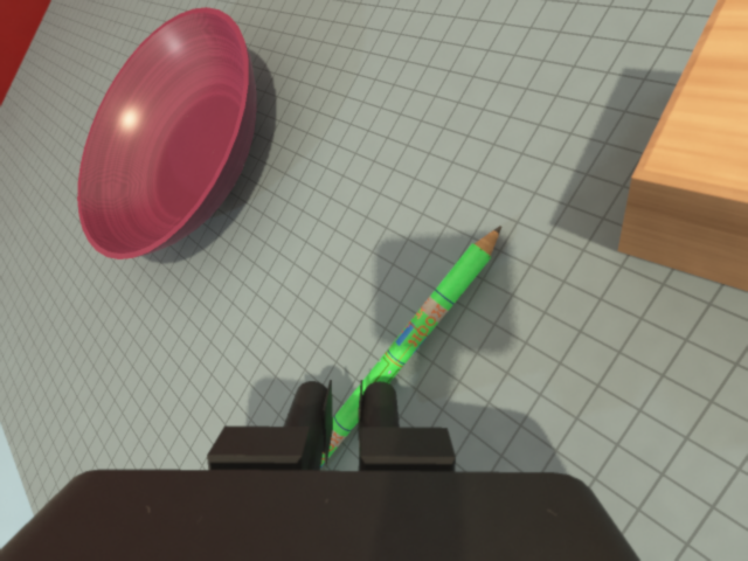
- The gripper must shift which way to line up with the pen, left or right? Tell me briefly.
- Easy: right.
- How big is the sideways gap from the hand to the spot at pixel (x=394, y=282), and which way? I need it in m. No need to be exact. Tell me briefly.
- From here, 0.02 meters right.
- How far past the fingertips, in the pointing direction, is the bowl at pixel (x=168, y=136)? I need it in m. No need to be exact. Tell me briefly.
- Roughly 0.15 meters ahead of the tips.
- How far away from the fingertips is the spot at pixel (x=556, y=163)? I need it in m. No need to be exact. Tell me briefly.
- It measures 0.11 meters.
- From the wrist camera, does the bowl show up left or right of the gripper? Tell me briefly.
- That's left.
